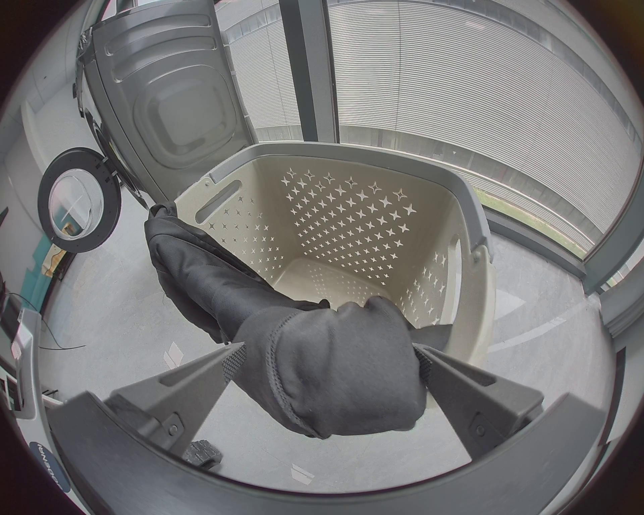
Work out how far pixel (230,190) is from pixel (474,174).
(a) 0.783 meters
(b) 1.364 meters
a
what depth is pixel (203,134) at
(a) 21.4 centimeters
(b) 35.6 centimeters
b
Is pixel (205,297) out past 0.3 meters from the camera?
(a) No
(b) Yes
a
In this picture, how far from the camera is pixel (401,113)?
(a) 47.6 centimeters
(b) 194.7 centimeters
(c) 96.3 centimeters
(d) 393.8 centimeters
a
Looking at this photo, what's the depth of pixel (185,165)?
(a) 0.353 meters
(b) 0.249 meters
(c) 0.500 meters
a
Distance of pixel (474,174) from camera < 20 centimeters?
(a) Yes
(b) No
b
